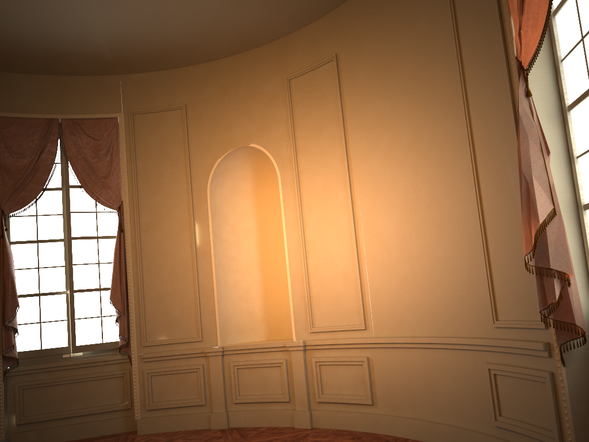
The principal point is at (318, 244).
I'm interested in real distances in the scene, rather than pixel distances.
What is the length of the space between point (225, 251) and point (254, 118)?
1.59 meters

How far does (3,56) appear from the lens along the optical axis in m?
5.56

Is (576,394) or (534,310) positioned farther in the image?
(534,310)

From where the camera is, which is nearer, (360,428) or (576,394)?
(576,394)

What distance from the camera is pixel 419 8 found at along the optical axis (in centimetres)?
434

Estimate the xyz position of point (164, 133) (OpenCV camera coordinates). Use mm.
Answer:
(-1852, -1339, 6139)

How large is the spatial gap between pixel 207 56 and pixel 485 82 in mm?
3612

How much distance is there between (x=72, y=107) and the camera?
6.09 meters

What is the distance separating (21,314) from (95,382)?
113cm

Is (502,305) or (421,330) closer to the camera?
(502,305)

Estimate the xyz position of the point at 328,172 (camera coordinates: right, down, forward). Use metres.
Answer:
(0.11, -0.74, 5.30)

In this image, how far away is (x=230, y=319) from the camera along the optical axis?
235 inches

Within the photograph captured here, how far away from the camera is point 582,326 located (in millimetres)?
2919

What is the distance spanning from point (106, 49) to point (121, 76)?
61cm

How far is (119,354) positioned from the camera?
6.03 m

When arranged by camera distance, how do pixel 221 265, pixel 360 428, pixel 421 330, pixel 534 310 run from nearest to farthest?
pixel 534 310 → pixel 421 330 → pixel 360 428 → pixel 221 265

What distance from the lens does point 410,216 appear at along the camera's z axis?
4.51 metres

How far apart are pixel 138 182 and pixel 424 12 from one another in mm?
3725

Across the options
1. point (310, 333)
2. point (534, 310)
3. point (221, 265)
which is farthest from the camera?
point (221, 265)

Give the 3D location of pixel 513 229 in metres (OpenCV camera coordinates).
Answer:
(1.31, -0.10, 3.41)

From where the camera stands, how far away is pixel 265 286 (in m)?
6.16

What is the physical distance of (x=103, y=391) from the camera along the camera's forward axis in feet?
19.5

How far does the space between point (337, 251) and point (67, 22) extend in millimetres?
3532
